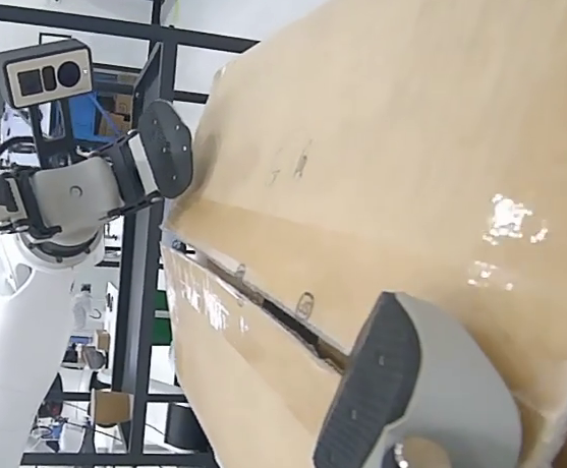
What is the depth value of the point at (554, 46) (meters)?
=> About 0.111 meters.
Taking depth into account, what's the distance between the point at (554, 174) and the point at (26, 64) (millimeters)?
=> About 325 millimeters.
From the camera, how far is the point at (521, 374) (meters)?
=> About 0.097 meters.
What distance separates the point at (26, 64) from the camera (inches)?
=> About 12.4 inches.
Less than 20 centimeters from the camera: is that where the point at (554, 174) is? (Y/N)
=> Y.
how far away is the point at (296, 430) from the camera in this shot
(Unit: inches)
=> About 7.1 inches.
